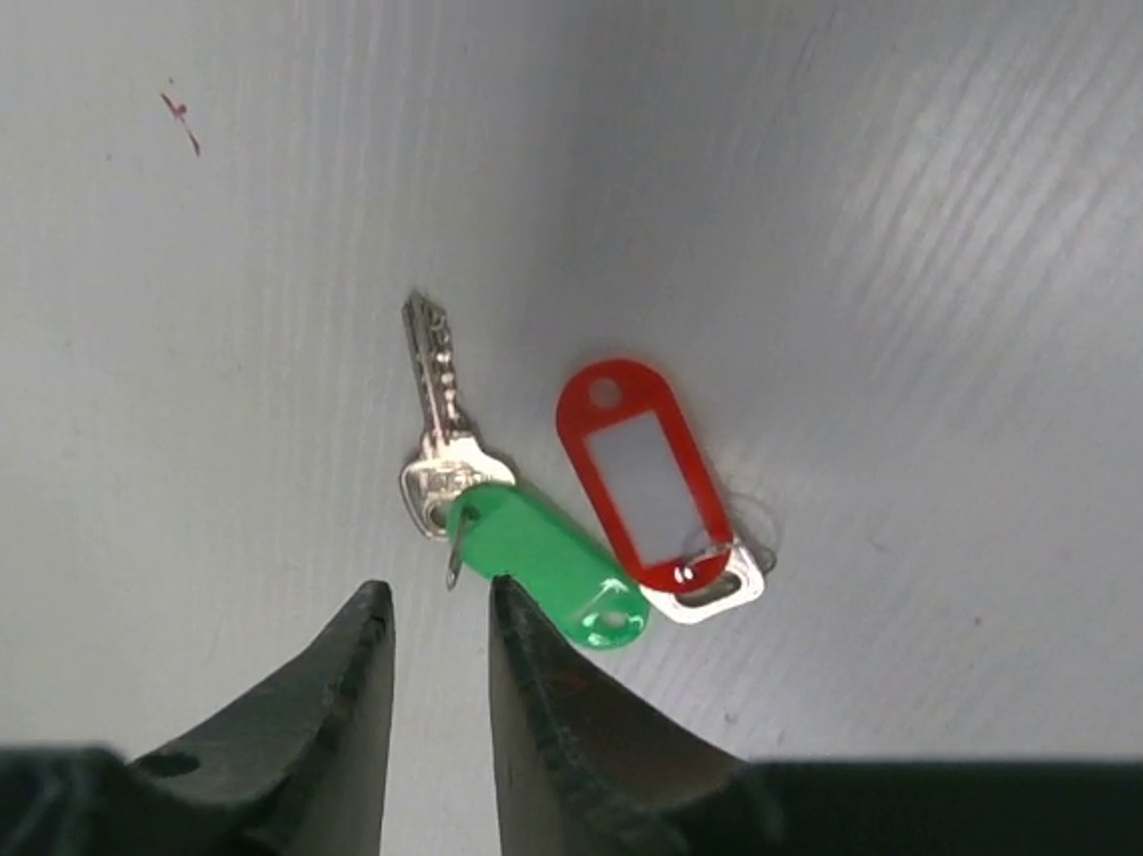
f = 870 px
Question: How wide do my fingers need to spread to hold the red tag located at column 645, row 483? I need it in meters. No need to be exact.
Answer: roughly 0.02 meters

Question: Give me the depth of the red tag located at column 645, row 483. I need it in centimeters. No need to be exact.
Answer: roughly 16 centimeters

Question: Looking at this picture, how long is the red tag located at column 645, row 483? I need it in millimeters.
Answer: roughly 49 millimeters

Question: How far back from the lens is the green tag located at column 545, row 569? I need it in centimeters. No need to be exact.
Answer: roughly 18 centimeters

